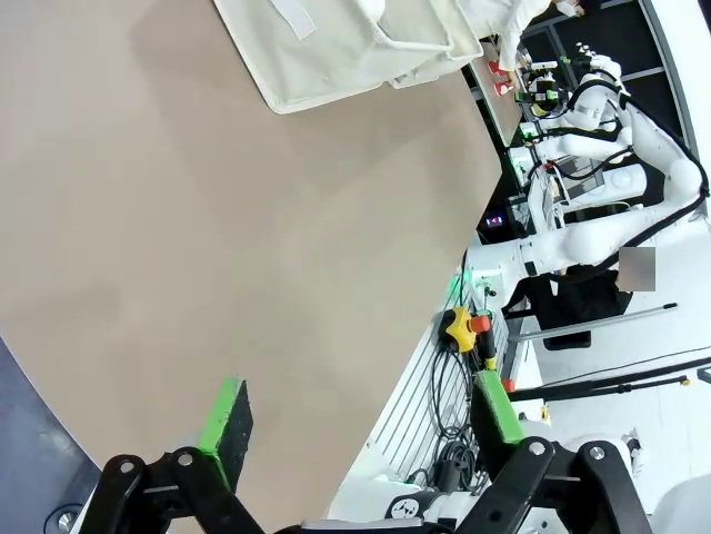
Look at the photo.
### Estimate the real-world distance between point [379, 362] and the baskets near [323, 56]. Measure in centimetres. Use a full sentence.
The distance separating point [379, 362] and the baskets near [323, 56] is roughly 31.7 centimetres.

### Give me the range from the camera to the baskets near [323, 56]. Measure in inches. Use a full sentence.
The distance from the camera to the baskets near [323, 56] is 12.8 inches.

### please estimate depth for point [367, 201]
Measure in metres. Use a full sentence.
The range from the camera to point [367, 201] is 0.480 metres.

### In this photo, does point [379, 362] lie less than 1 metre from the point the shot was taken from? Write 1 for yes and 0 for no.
1

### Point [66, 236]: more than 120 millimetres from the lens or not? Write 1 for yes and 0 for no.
1

